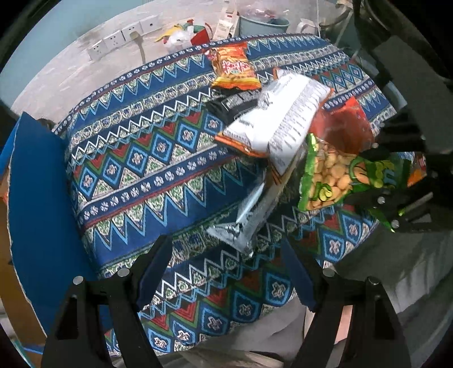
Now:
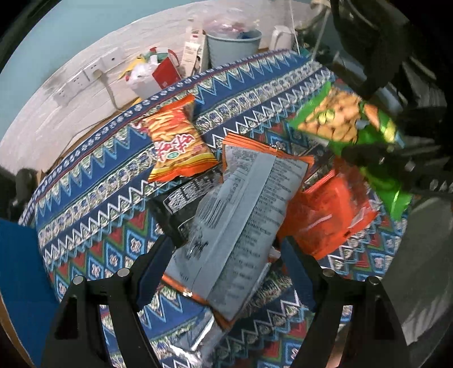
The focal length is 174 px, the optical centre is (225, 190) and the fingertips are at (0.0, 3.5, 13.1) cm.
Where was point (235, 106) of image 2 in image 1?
[273, 60]
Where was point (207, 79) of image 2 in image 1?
[253, 40]
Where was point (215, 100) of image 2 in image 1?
[259, 54]
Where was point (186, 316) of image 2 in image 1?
[229, 199]
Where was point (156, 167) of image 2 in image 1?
[221, 76]
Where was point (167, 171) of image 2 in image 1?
[227, 82]
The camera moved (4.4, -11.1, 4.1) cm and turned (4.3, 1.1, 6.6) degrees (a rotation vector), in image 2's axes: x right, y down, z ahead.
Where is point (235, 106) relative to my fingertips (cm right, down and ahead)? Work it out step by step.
In image 1: (273, 60)
Lens distortion: too large to triangulate
Estimated depth ≈ 22.8 cm
Right of the camera ≈ 1.4 cm
Down from the camera ≈ -12.1 cm
Offset = (right, down, depth) - fingertips = (1.4, -12.1, 22.8) - (0.0, 3.5, 13.1) = (1.4, -15.6, 9.7) cm
Between the fingers? no
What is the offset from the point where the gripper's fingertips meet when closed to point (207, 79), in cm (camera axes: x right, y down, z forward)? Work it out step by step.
In image 1: (253, 40)
Lens distortion: too large to triangulate
Estimated depth ≈ 22.4 cm
Right of the camera ≈ -2.7 cm
Down from the camera ≈ -17.0 cm
Offset = (right, down, depth) - fingertips = (-2.7, -17.0, 22.4) - (0.0, 3.5, 13.1) = (-2.7, -20.5, 9.3) cm
Between the fingers? no
